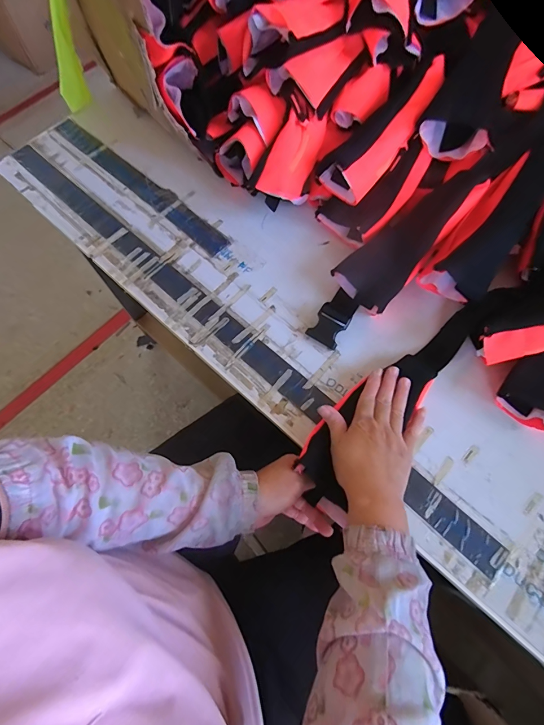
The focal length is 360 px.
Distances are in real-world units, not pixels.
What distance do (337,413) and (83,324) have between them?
4.023 feet

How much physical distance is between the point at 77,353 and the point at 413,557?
131.6cm

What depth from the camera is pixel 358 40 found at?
1.748 ft

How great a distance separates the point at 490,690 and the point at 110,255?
135.1 cm

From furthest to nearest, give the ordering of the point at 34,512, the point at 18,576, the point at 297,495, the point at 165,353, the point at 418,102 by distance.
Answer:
the point at 165,353 > the point at 418,102 > the point at 297,495 > the point at 34,512 > the point at 18,576

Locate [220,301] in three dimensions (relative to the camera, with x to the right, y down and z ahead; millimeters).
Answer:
(-76, -90, 538)

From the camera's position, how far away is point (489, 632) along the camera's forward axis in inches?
37.94

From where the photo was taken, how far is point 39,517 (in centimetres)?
29.9

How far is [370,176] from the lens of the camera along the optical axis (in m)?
0.511

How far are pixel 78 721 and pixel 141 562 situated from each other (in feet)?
0.604

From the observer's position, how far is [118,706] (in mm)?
212

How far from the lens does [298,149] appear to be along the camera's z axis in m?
0.499

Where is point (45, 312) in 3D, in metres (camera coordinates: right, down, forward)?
(-0.849, -0.190, 1.355)

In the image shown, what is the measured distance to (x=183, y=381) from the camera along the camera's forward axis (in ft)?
4.108

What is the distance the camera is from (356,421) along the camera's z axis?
42.5 centimetres

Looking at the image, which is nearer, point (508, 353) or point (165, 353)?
point (508, 353)

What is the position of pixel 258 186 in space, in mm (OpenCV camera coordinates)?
(-20, -251, 513)

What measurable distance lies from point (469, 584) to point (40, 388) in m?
1.366

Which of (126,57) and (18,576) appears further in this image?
(126,57)

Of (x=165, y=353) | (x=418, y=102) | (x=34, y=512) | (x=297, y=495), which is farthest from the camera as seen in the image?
(x=165, y=353)

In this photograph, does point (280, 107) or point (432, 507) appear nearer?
point (432, 507)

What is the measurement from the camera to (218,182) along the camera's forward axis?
0.613m

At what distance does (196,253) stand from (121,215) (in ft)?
0.507
